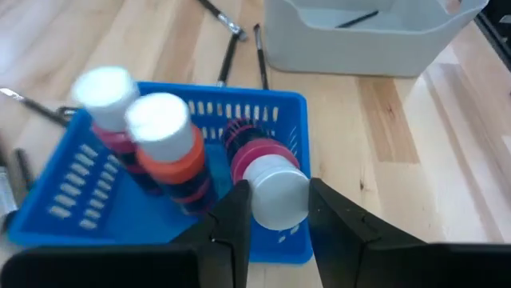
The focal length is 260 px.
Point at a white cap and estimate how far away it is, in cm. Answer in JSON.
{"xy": [105, 90], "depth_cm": 12.0}
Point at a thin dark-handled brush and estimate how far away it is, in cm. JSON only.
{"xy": [256, 27], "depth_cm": 31.7}
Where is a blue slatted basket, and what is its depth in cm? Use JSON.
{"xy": [68, 215], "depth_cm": 15.5}
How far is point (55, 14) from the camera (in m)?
0.32
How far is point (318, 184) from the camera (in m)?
0.10
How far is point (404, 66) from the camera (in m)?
0.27
